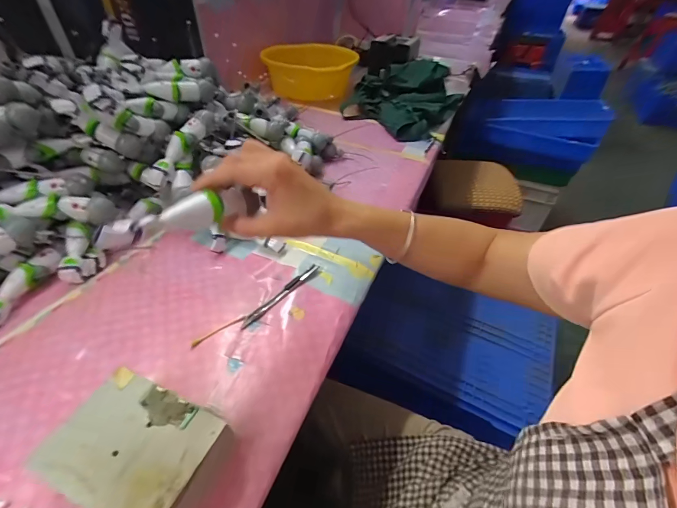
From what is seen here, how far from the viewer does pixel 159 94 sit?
537 mm

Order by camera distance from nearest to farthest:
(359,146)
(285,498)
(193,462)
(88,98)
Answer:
(193,462)
(88,98)
(285,498)
(359,146)

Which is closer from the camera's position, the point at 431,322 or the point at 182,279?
the point at 182,279

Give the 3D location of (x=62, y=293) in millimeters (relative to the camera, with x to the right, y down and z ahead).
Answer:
(-372, 53, 448)

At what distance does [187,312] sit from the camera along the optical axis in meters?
0.429

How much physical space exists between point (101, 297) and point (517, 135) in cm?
155.0

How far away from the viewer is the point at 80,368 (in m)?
0.364

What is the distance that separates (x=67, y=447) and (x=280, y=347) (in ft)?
0.660

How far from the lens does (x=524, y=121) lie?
4.776 ft

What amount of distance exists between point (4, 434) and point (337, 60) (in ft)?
4.007

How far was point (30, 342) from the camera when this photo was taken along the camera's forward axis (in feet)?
1.278

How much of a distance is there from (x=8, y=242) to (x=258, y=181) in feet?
1.205

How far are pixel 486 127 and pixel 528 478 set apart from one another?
4.927ft

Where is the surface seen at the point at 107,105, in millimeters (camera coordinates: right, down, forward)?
(-328, -211, 472)

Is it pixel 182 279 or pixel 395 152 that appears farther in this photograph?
pixel 395 152

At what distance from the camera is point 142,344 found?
0.389m

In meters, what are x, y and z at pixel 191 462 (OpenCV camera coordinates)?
(-0.115, 0.164, 0.260)

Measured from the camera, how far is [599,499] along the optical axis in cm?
17.6

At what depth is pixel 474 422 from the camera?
2.411ft

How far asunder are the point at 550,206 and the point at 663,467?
5.900ft

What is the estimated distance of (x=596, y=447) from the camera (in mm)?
191

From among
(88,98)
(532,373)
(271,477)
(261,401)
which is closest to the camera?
(271,477)

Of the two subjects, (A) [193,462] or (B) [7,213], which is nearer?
(A) [193,462]
